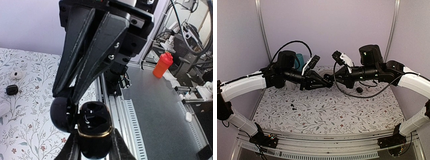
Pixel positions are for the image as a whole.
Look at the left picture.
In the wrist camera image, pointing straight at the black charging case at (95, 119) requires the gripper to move up.
